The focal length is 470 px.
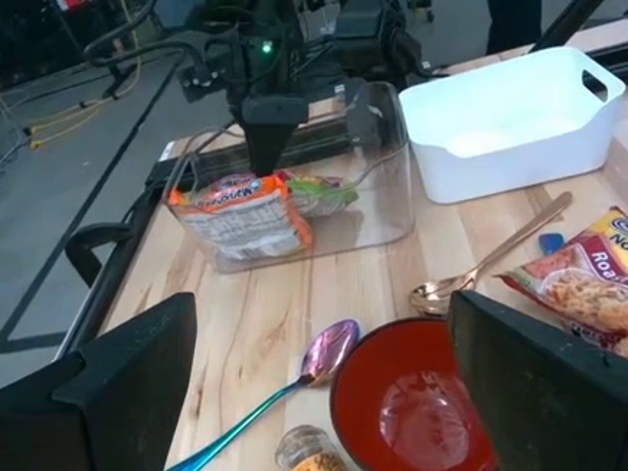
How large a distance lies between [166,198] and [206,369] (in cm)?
18.3

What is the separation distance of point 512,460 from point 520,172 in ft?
1.45

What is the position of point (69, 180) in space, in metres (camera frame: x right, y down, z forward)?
(-1.719, -0.385, 3.171)

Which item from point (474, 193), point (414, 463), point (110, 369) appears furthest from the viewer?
point (474, 193)

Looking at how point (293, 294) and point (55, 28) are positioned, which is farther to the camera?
point (55, 28)

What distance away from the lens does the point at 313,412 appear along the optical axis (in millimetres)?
367

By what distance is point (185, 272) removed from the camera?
1.799ft

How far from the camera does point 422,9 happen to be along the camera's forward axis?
340.4cm

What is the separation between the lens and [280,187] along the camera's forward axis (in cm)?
44.0

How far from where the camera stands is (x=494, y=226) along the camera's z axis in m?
0.47

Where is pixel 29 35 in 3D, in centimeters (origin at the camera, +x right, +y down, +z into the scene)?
(-293.2, -206.3, 458.6)

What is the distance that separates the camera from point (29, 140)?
13.229 feet

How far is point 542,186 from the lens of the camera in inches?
19.36

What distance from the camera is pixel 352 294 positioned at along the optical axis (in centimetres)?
45.1

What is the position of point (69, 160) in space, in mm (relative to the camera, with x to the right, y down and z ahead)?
(-1889, -578, 3482)

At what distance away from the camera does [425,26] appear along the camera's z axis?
312.5 centimetres

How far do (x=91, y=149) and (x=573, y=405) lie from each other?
392.7 cm

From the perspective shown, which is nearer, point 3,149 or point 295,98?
point 295,98

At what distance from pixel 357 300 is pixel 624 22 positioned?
613 mm

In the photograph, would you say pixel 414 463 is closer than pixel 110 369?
No

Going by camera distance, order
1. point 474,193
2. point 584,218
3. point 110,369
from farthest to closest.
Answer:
1. point 474,193
2. point 584,218
3. point 110,369

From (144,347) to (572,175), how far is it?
51.1cm

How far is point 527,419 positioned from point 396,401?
25.0 centimetres
